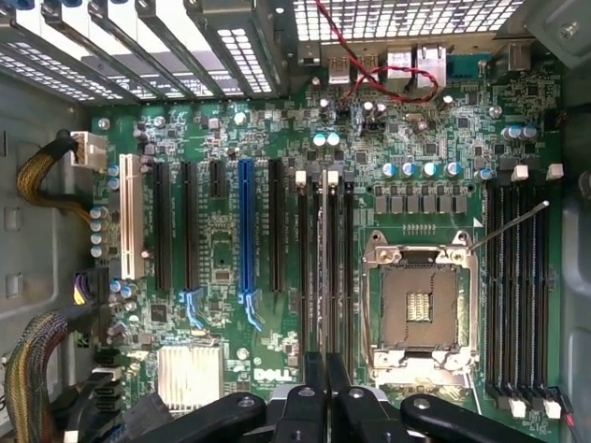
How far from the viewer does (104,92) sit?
0.238 m

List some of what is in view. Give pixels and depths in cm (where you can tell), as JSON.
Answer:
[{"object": "ram", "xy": [324, 267]}, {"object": "open processor socket", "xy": [422, 305], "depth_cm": 24.8}]

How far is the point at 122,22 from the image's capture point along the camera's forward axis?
0.157 metres

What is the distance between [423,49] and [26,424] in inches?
11.89

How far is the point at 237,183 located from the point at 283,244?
53mm

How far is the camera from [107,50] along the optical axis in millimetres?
181

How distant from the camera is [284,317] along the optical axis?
258 mm

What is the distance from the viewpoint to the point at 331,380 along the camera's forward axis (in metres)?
0.114

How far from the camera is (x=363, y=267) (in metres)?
0.251

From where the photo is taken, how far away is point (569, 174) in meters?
0.233

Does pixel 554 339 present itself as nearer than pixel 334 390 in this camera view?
No

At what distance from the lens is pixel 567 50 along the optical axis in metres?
0.183

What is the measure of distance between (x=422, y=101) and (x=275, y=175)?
106 millimetres

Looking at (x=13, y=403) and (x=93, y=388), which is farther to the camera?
(x=93, y=388)

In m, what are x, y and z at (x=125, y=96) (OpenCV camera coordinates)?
(-0.116, -0.085, 0.249)

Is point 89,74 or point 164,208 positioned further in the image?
point 164,208

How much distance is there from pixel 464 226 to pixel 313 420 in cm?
19.9

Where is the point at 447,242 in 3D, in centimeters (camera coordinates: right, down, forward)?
(10.2, 1.4, 24.7)
